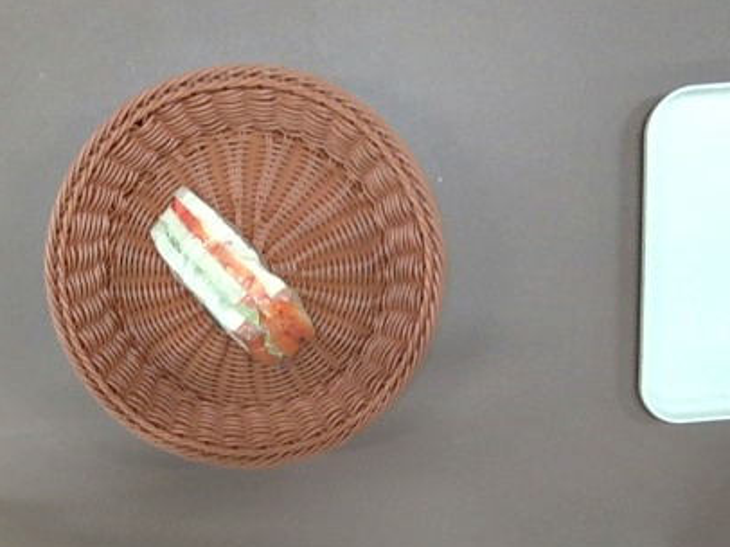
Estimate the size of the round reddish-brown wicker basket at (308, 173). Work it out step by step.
Physical size ≈ 29.0 cm
Edges: (244, 67), (244, 465)
Size in pixels = 465 - 67 = 398 px
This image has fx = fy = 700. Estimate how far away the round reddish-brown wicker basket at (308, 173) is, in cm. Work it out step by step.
Distance from the camera = focal length · physical size / size in pixels = 700 · 29.0 / 398 = 51.0 cm
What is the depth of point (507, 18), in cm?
52.3
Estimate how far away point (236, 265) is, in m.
0.459
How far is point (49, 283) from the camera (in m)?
0.514
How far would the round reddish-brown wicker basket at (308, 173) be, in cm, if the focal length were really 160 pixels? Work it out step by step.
Distance from the camera = focal length · physical size / size in pixels = 160 · 29.0 / 398 = 11.7 cm
